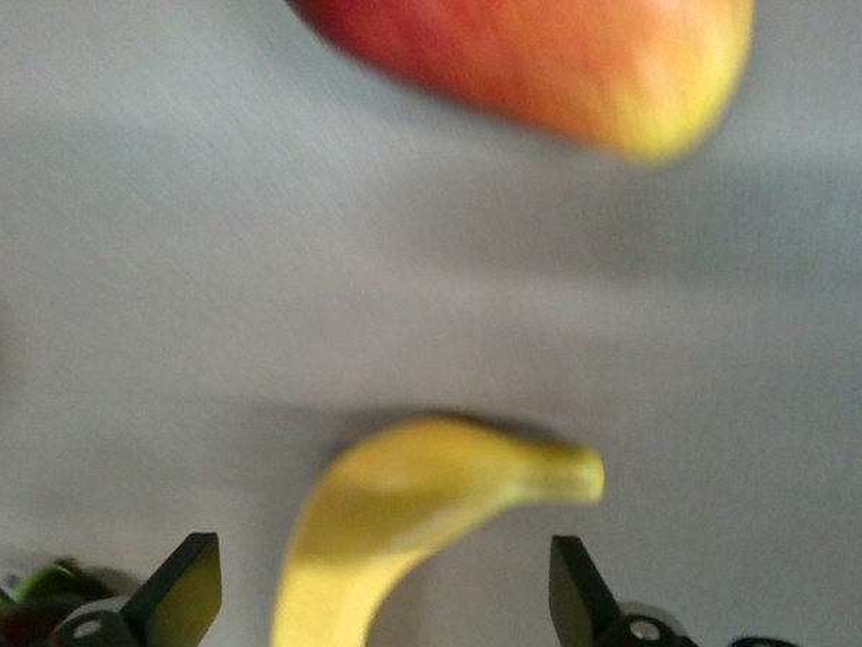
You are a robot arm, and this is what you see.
In the image, the sideways direction toward the yellow banana for the gripper is right.
If the red-and-yellow apple were picked up and set down at the yellow banana, it would have traveled across the image to the left.
